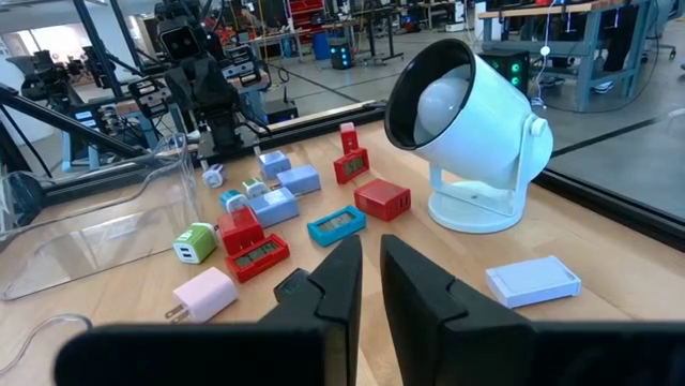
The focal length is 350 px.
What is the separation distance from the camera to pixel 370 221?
0.426 m

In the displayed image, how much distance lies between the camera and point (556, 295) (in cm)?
27.4

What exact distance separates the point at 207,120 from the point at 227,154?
3.00 inches

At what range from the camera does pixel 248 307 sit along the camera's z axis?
0.327m

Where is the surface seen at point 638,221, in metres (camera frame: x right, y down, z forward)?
(0.284, 0.028, 0.328)

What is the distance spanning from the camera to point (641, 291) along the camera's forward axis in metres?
0.272

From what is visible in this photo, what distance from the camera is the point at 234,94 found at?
2.175 ft

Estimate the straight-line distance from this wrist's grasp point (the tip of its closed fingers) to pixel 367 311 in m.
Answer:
0.210

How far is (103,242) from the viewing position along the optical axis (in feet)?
1.584

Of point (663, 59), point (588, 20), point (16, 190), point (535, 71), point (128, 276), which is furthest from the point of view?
point (663, 59)

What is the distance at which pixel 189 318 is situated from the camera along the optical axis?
0.318 m

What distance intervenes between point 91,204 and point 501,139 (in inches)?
26.25

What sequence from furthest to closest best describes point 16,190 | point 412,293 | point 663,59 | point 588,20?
point 663,59
point 588,20
point 16,190
point 412,293

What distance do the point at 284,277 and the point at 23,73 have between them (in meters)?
2.184

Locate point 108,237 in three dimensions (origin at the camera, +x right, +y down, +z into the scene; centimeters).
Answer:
(-33.2, 6.5, 49.3)

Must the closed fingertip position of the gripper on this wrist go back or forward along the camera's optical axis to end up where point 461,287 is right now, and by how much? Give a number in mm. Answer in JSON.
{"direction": "back", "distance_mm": 39}

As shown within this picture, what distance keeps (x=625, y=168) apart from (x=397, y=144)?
2322 mm

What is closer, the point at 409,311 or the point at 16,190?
the point at 409,311

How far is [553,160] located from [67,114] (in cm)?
283.8

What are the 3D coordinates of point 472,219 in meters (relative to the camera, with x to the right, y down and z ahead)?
(0.145, 0.030, 0.381)

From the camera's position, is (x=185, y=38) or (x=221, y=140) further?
(x=221, y=140)

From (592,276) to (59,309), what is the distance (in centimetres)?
52.4

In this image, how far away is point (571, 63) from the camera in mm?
3125

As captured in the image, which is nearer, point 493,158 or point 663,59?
point 493,158

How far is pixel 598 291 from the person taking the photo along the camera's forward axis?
27.9 centimetres

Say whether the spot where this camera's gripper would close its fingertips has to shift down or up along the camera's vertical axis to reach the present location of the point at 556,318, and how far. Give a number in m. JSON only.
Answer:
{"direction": "down", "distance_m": 0.079}

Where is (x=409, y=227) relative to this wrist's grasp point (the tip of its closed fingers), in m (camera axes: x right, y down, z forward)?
(0.068, 0.023, 0.290)
